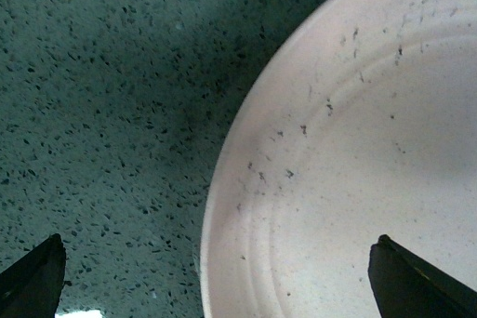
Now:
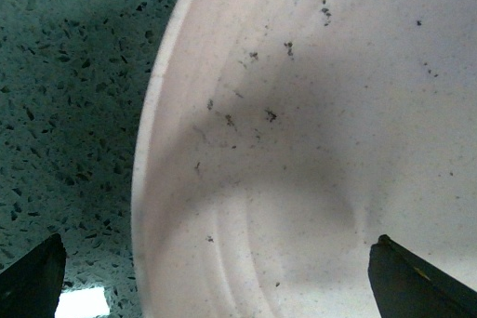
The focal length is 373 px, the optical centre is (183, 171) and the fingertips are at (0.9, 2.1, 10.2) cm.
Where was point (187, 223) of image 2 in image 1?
[229, 245]
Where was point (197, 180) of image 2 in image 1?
[237, 216]
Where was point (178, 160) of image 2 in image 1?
[228, 202]
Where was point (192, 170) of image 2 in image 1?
[234, 208]
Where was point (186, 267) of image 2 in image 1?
[227, 275]
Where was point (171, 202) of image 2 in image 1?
[220, 229]
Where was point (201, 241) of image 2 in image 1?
[237, 259]
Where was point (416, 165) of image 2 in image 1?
[389, 213]
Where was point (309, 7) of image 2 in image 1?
[318, 103]
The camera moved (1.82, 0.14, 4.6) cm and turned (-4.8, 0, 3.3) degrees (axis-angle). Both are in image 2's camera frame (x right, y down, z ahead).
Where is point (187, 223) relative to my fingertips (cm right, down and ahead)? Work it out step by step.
Same point in image 1: (229, 245)
Lens distortion: small
Corrected for the turn = (229, 245) rotated by (4.8, 0, -3.3) degrees = (232, 210)
Parallax in x = 232 - 187 = 45 px
Pixels from centre = 232 - 183 = 49 px
Depth = (focal length * move right - pixels from centre * move ahead) / parallax = (373 * 1.82 - 49 * 4.6) / 45 = (678.86 - 225.4) / 45 = 453.46 / 45 = 10.1 cm
Right of the camera = (x - centre x) * depth / focal length = (187 - 183) * 10.1 / 373 = 0.1 cm
Down from the camera = (y - centre y) * depth / focal length = (223 - 171) * 10.1 / 373 = 1.4 cm
From the fingertips = (right, down, depth) - fingertips = (0.1, 1.4, 10.1) - (0.9, 2.1, 10.2) = (-0.8, -0.7, -0.1) cm
Between the fingers? yes
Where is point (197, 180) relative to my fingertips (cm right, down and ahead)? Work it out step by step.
Same point in image 1: (237, 216)
Lens distortion: small
Corrected for the turn = (237, 216) rotated by (4.8, 0, -3.3) degrees = (238, 181)
Parallax in x = 238 - 197 = 41 px
Pixels from centre = 238 - 183 = 55 px
Depth = (focal length * move right - pixels from centre * move ahead) / parallax = (373 * 1.82 - 55 * 4.6) / 41 = (678.86 - 253) / 41 = 425.86 / 41 = 10.4 cm
Right of the camera = (x - centre x) * depth / focal length = (197 - 183) * 10.4 / 373 = 0.4 cm
Down from the camera = (y - centre y) * depth / focal length = (180 - 171) * 10.4 / 373 = 0.3 cm
From the fingertips = (right, down, depth) - fingertips = (0.4, 0.3, 10.4) - (0.9, 2.1, 10.2) = (-0.5, -1.8, 0.2) cm
Between the fingers? maybe
